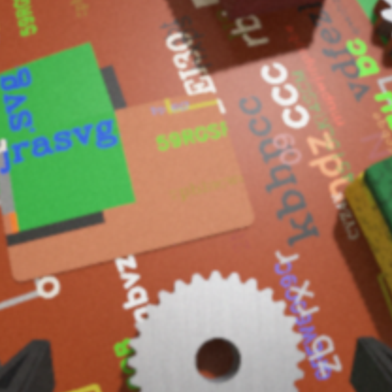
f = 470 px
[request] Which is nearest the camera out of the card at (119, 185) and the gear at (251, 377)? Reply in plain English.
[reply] The closer one is the gear.
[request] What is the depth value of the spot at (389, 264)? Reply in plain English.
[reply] I'd say 15.2cm.
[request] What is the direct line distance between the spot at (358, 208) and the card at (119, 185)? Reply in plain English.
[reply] Around 8.4cm, point to point.
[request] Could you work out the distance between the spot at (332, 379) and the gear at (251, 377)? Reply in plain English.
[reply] It comes to 3.6cm.
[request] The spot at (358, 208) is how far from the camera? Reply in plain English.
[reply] It's about 16.0cm away.
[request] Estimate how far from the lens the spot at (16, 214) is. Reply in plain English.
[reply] Roughly 15.8cm.
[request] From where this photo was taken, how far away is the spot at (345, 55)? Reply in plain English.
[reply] Looks like 18.7cm.
